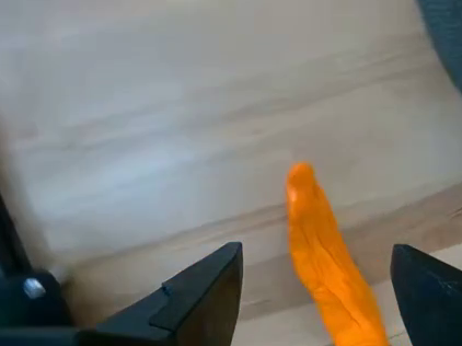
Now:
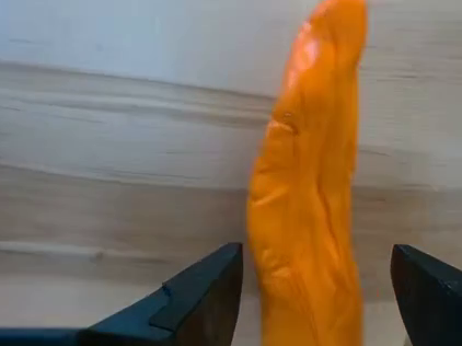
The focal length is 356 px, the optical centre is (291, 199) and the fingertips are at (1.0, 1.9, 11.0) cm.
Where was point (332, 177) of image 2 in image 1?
[327, 239]
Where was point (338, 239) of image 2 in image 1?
[341, 265]
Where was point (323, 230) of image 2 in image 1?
[332, 264]
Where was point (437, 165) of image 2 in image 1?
[380, 202]
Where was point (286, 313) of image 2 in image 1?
[329, 307]
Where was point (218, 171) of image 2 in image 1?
[271, 249]
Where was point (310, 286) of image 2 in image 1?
[336, 291]
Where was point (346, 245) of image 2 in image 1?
[348, 265]
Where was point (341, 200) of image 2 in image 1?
[333, 249]
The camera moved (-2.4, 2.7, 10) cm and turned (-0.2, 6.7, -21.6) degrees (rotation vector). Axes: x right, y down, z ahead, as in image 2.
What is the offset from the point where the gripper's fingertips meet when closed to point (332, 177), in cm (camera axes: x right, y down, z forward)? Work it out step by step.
Match in image 1: (327, 239)
Lens distortion: small
Corrected for the turn = (327, 239) rotated by (0.2, -6.7, 21.6) degrees = (269, 240)
Parallax in x = 269 - 332 = -63 px
Pixels from centre = 269 - 291 = -22 px
Depth = (focal length * move right - pixels from centre * move ahead) / parallax = (356 * (-2.4) - (-22) * 10) / (-63) = (-854.4 - (-220)) / (-63) = -634.4 / (-63) = 10.1 cm
Right of the camera = (x - centre x) * depth / focal length = (332 - 291) * 10.1 / 356 = 1.2 cm
Down from the camera = (y - centre y) * depth / focal length = (177 - 199) * 10.1 / 356 = -0.6 cm
From the fingertips = (right, down, depth) - fingertips = (1.2, -0.6, 10.1) - (1.0, 1.9, 11.0) = (0.2, -2.5, -0.9) cm
If I closed now, would that point be between the fingertips? no
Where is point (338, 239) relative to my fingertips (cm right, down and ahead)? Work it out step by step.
Match in image 1: (341, 265)
Lens distortion: small
Corrected for the turn = (341, 265) rotated by (0.2, -6.7, 21.6) degrees = (273, 269)
Parallax in x = 273 - 338 = -65 px
Pixels from centre = 273 - 291 = -18 px
Depth = (focal length * move right - pixels from centre * move ahead) / parallax = (356 * (-2.4) - (-18) * 10) / (-65) = (-854.4 - (-180)) / (-65) = -674.4 / (-65) = 10.4 cm
Right of the camera = (x - centre x) * depth / focal length = (338 - 291) * 10.4 / 356 = 1.4 cm
Down from the camera = (y - centre y) * depth / focal length = (239 - 199) * 10.4 / 356 = 1.2 cm
From the fingertips = (right, down, depth) - fingertips = (1.4, 1.2, 10.4) - (1.0, 1.9, 11.0) = (0.4, -0.7, -0.6) cm
If I closed now, would that point be between the fingertips? yes
